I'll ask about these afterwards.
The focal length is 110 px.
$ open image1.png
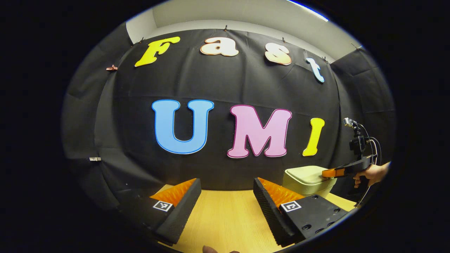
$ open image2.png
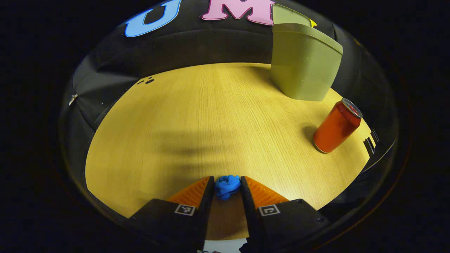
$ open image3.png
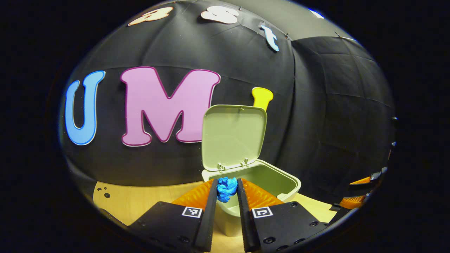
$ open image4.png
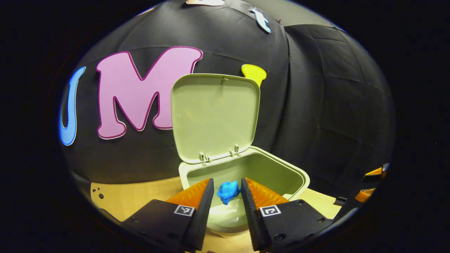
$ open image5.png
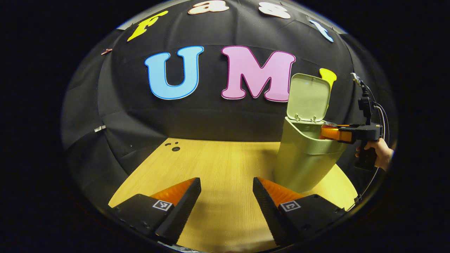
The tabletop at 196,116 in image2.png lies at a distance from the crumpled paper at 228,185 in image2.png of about 16.7 centimetres.
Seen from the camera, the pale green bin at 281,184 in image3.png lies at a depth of 24.9 centimetres.
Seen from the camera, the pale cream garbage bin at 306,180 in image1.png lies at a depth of 27.1 centimetres.
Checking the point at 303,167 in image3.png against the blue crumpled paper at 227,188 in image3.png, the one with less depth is the blue crumpled paper at 227,188 in image3.png.
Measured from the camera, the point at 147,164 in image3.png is 34.1 centimetres away.
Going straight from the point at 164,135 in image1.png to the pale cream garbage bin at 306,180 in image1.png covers 67.9 centimetres.
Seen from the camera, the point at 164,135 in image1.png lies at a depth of 53.9 centimetres.
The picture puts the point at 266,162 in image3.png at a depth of 31.6 centimetres.
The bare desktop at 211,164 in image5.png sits 51.0 centimetres from the camera.
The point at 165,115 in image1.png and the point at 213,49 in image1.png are 54.1 centimetres apart.
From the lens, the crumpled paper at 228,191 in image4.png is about 11.1 centimetres away.
